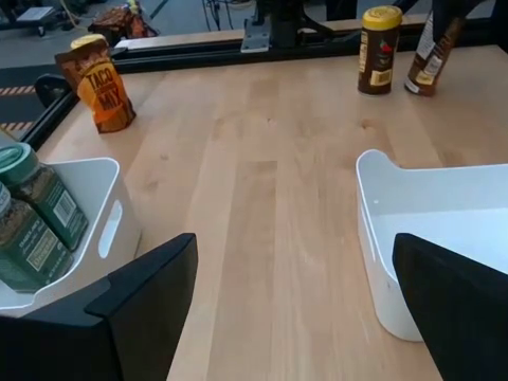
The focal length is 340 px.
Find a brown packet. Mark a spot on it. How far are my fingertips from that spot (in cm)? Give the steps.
Where the fingertips would meet: pixel (294, 254), depth: about 11.0 cm
Brown packet: pixel (94, 79), depth: about 45.7 cm
Ahead = object depth - fingertip depth = 45.7 - 11.0 = 34.7 cm
Right of the fingertips: about -23.6 cm
Down from the fingertips: about -17.2 cm
Total distance = sqrt(ahead^2 + right^2 + down^2) = sqrt(34.7^2 + (-23.6)^2 + (-17.2)^2) = 45.4 cm
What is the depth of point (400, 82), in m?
0.518
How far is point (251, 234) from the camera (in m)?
0.341
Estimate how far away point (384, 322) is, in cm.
25.5
